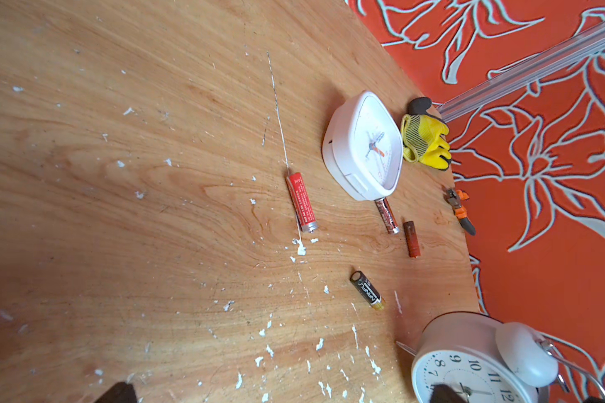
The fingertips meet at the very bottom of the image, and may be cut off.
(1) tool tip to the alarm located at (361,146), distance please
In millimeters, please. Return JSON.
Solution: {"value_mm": 246}
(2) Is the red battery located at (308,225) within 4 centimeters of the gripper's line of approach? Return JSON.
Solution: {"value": true}
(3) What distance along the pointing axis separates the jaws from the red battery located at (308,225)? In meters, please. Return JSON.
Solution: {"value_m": 0.155}
